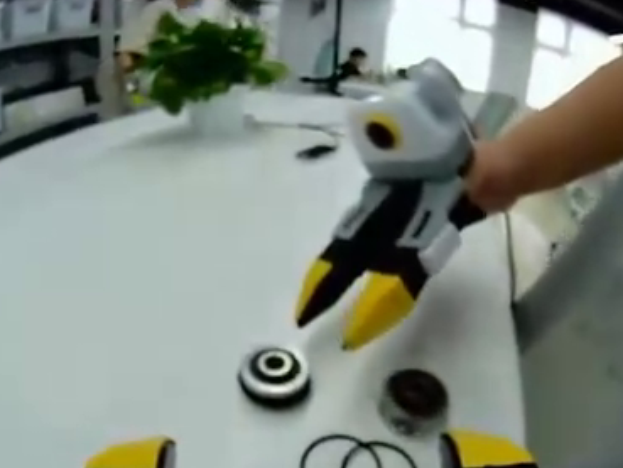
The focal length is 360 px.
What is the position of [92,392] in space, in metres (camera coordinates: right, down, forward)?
(-0.141, 0.098, 0.183)

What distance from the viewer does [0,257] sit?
307mm

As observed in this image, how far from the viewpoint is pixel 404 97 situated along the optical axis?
21.3 cm

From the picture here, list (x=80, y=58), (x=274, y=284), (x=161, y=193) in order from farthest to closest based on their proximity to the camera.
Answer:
(x=80, y=58), (x=161, y=193), (x=274, y=284)

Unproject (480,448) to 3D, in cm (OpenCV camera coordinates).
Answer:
(5.1, 6.2, 8.4)

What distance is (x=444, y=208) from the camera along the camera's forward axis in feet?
0.703

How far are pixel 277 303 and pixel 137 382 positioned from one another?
127 millimetres

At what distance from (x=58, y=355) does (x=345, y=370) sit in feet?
0.687

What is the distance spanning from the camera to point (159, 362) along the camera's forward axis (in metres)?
0.215

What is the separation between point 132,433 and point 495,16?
5271mm

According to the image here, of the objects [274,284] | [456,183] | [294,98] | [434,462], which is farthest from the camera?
[294,98]

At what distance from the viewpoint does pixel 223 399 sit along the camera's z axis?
0.640 ft

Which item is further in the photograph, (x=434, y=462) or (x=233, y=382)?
(x=233, y=382)

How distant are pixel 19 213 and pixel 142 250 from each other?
0.283 meters

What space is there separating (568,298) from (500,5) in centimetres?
511.0

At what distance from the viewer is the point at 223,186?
50.6 centimetres

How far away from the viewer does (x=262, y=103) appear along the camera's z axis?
1.341 m

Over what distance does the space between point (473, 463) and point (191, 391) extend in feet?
0.569

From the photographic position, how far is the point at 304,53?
13.802 ft

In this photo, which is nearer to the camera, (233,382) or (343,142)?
(233,382)

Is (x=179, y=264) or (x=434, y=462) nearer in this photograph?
(x=434, y=462)

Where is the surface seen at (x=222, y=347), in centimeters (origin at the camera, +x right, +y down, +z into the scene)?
(-6.2, 7.8, 23.5)

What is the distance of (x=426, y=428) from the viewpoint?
18.1 centimetres
